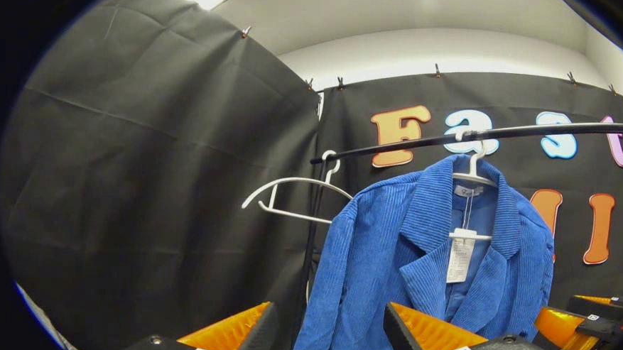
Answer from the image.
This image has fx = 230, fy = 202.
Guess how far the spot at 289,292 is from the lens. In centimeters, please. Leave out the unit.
90.9
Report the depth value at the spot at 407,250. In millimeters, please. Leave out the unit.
254
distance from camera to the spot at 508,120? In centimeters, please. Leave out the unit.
68.1
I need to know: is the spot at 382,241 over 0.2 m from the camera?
Yes
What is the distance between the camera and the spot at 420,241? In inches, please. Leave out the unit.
9.5
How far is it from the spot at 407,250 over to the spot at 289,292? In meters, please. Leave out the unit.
0.854
